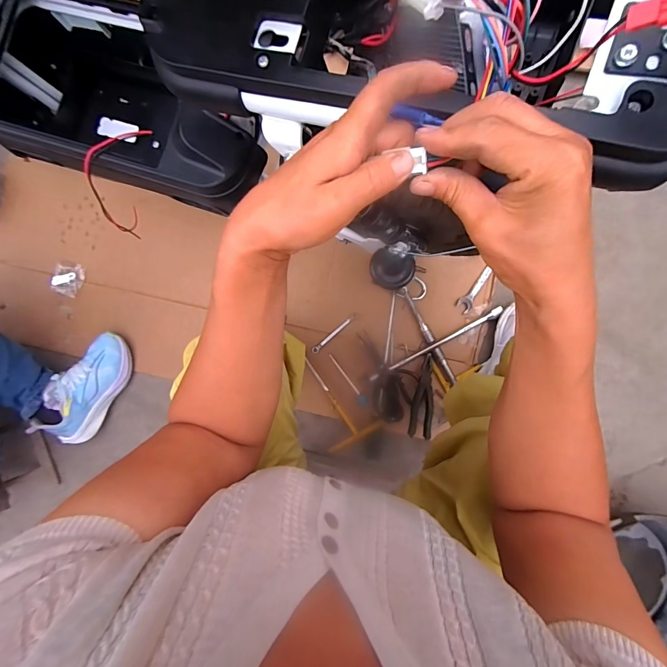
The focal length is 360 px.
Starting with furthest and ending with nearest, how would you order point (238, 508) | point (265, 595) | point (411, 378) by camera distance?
point (411, 378) → point (238, 508) → point (265, 595)

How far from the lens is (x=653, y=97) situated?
224 mm

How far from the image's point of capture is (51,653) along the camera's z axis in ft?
0.468

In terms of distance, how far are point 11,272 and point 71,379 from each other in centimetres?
36.1

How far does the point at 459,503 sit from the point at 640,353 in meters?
0.702

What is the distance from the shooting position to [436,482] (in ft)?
1.575

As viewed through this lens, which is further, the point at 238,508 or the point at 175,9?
the point at 175,9

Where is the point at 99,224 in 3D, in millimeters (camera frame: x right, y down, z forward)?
(-591, -276, 903)

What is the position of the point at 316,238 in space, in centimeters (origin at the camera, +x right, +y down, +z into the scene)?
(-1.1, -5.8, 21.9)

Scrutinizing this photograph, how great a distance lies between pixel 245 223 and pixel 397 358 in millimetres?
649

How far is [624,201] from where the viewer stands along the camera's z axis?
31.26 inches

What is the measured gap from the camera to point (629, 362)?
81.6 cm

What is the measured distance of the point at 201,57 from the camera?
0.996 ft

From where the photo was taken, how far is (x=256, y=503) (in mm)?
260

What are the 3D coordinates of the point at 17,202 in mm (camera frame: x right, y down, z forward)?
(-821, -340, 928)

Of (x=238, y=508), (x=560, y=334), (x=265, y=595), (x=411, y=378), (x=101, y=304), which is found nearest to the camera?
(x=265, y=595)

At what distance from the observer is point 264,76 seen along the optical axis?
0.962 ft

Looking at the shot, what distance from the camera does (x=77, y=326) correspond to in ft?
3.008

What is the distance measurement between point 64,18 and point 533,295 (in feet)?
2.886

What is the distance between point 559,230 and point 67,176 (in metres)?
1.099

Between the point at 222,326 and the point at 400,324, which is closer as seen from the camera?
the point at 222,326

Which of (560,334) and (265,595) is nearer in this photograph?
(265,595)

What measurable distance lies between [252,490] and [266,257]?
17.7 cm
